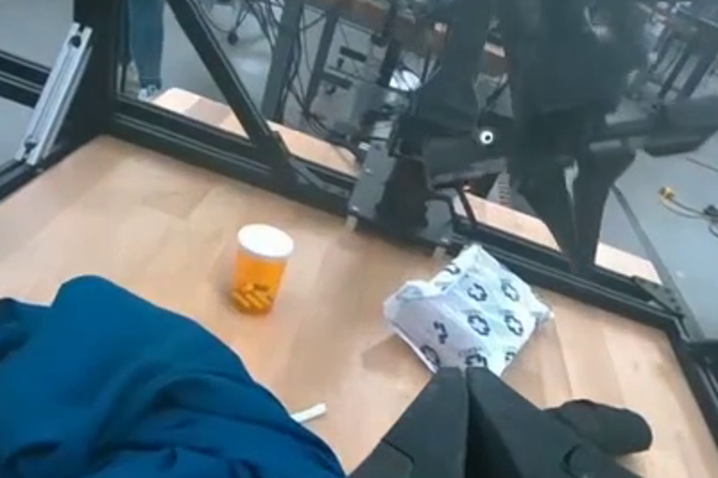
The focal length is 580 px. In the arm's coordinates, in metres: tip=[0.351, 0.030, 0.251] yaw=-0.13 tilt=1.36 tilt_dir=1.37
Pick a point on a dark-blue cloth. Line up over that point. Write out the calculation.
Dark-blue cloth: at (111, 418)
Going straight down, the gripper lands: below the picture
Gap right in the picture ≈ -0.102 m
Gap up in the picture ≈ 0.131 m
Picture right, in the arm's axes = (cos(yaw), sin(yaw)) = (cos(-0.13), sin(-0.13)) = (0.992, -0.130)
Picture up, in the arm's axes = (-sin(yaw), cos(yaw)) = (0.130, 0.992)
Move = gap right × picture right + gap up × picture up = -0.102 × (0.992, -0.130) + 0.131 × (0.130, 0.992) = (-0.084, 0.143) m
Goal = tip + move = (0.351, 0.030) + (-0.084, 0.143) = (0.267, 0.173) m
Distance to move = √((-0.084)² + 0.143²) = 0.166 m
Lined up to begin with (within 0.02 m)? 0.166 ≥ 0.02, so no
